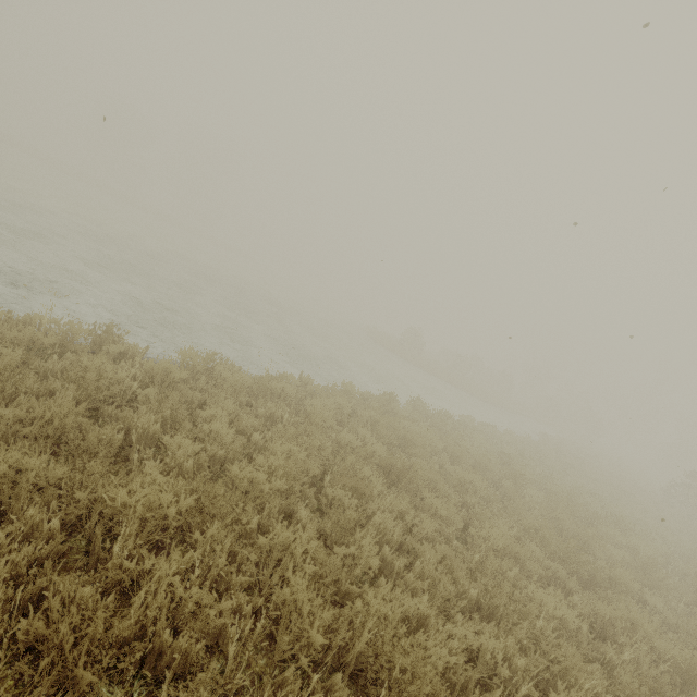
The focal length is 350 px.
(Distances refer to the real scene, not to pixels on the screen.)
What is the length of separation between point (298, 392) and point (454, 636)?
18.2 feet

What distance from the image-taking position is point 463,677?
124 inches

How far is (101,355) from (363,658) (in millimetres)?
4752

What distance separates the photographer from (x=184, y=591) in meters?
2.82

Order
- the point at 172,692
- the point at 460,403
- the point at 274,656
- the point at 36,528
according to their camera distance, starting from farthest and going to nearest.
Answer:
the point at 460,403, the point at 274,656, the point at 36,528, the point at 172,692

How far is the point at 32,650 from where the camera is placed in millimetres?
2232

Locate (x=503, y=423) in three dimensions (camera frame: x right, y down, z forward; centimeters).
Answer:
(1053, 506, 2364)

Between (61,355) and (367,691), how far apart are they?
580cm

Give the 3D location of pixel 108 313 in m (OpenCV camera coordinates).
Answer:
(-5.81, -0.86, 8.44)

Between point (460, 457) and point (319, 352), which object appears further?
point (319, 352)

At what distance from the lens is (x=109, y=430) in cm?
386

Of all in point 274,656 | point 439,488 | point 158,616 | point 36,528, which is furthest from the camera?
point 439,488

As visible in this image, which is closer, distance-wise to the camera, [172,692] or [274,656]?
[172,692]

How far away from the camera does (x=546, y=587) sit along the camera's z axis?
19.4ft

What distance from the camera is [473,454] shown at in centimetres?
948

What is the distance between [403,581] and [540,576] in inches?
123

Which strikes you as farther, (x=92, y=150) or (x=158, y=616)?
(x=92, y=150)

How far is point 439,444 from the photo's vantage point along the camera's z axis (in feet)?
29.4

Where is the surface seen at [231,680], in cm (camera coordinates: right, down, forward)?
(-84, 238, 250)
